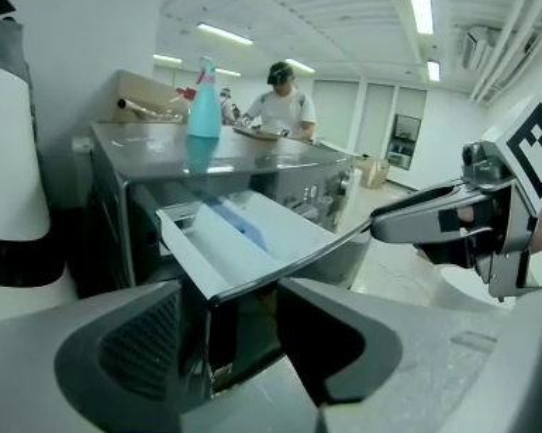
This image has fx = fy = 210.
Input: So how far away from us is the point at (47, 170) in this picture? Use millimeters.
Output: 905
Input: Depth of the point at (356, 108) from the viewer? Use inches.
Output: 200.8
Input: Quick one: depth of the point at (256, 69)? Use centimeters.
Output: 479.3
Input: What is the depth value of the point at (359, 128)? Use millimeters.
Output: 5367
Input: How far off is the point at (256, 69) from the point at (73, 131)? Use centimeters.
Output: 522.1
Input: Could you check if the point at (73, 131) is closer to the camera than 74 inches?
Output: Yes
